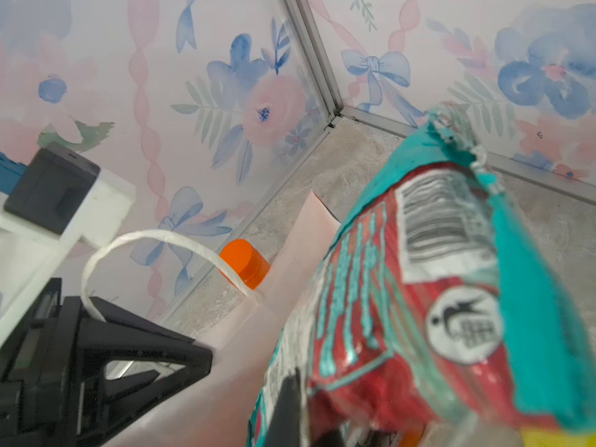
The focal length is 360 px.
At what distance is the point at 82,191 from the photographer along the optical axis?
0.549 feet

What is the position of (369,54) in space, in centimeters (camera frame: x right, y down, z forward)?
(11.8, -26.6, 58.0)

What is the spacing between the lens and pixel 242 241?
0.482 meters

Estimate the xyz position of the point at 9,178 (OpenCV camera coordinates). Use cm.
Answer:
(-12.9, -2.0, 16.4)

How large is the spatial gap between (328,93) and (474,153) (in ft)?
2.183

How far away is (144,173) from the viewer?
1.798ft

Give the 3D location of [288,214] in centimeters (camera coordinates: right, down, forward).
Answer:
(-1.6, -1.6, 62.0)

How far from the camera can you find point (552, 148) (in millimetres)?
468

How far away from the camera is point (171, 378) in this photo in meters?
0.233

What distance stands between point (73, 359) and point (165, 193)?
1.427 ft

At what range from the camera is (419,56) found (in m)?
0.509

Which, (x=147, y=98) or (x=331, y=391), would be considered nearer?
(x=331, y=391)

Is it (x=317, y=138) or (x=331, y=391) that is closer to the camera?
(x=331, y=391)

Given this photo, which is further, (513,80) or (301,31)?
(301,31)

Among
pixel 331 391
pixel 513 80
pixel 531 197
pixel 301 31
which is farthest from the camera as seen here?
pixel 301 31

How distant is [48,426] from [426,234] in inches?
7.56

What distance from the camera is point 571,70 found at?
38.0 cm

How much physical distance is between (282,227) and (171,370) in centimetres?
38.8

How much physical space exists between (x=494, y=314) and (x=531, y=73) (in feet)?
1.524

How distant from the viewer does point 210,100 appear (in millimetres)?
572

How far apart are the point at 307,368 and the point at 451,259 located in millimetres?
39

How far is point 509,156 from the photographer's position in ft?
1.727

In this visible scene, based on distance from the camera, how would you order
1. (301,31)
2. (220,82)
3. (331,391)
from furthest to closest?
(301,31), (220,82), (331,391)
